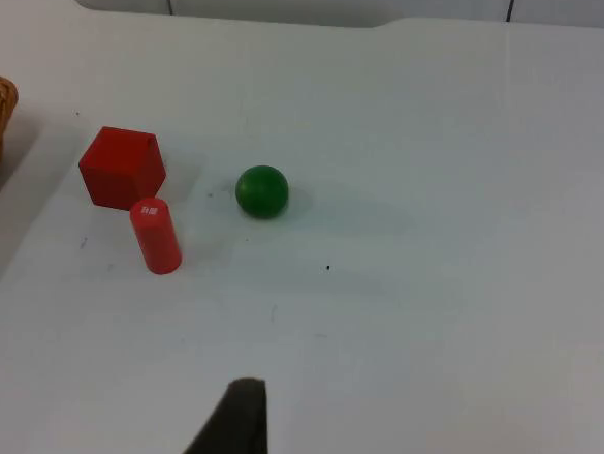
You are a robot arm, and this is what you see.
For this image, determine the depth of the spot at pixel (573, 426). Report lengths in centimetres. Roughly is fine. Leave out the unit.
40
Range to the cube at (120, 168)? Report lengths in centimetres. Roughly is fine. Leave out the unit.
51
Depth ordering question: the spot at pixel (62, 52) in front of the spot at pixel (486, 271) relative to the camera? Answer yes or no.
no
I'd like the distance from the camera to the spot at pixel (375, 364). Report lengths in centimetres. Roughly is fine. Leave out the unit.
43
